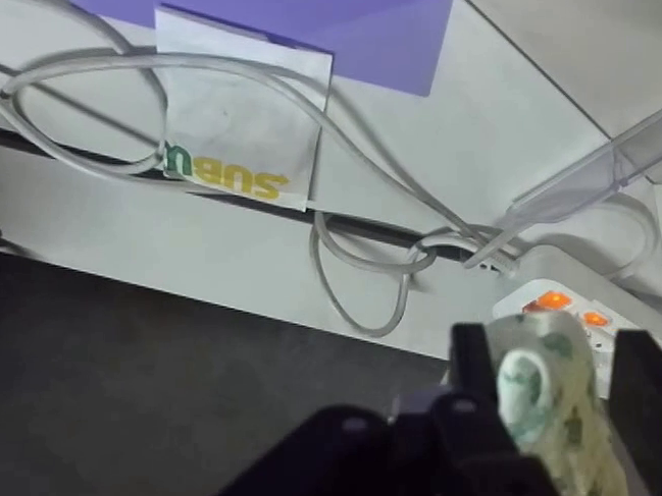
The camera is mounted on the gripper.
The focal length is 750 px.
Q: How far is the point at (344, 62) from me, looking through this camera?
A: 54.2 centimeters
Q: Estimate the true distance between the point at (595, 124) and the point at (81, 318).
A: 53.8 centimeters
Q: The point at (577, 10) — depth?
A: 47.3 centimeters
